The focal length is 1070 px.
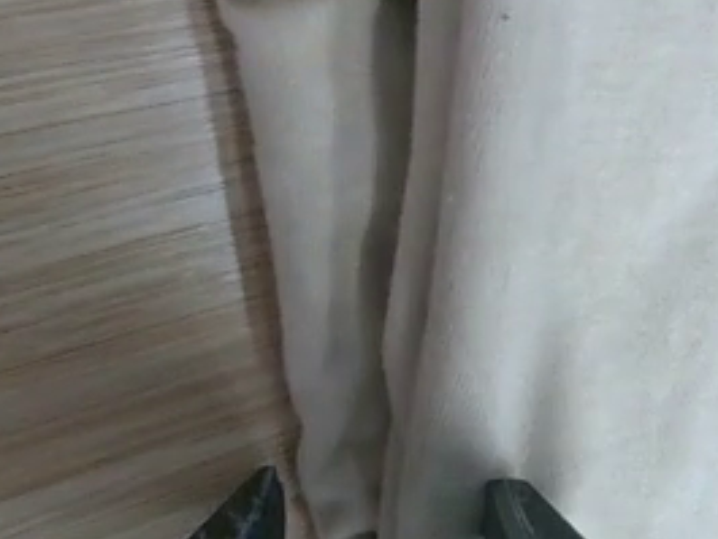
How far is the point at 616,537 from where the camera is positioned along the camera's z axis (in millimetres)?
167

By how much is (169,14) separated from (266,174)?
2.2 cm

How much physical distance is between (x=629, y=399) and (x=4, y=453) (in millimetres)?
90

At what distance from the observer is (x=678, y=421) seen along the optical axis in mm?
167

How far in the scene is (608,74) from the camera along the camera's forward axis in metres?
0.143

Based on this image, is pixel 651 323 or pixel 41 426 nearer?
pixel 41 426

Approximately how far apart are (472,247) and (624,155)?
2.8cm

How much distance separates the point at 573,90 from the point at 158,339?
0.204 ft

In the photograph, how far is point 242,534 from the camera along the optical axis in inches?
4.50

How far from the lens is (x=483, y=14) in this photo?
0.425ft

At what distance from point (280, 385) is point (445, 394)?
23mm

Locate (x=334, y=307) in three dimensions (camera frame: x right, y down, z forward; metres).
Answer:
(-0.003, 0.005, 0.138)

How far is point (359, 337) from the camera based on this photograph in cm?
14.1

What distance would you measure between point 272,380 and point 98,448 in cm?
2.5

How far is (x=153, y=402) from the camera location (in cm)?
13.8

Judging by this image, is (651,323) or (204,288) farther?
(651,323)

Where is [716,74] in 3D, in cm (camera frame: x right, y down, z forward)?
(5.2, -2.8, 15.4)

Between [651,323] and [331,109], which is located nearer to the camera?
[331,109]

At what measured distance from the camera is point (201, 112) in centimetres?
13.0

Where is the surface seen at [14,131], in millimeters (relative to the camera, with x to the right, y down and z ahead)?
(-38, -15, 121)

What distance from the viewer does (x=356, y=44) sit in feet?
0.429
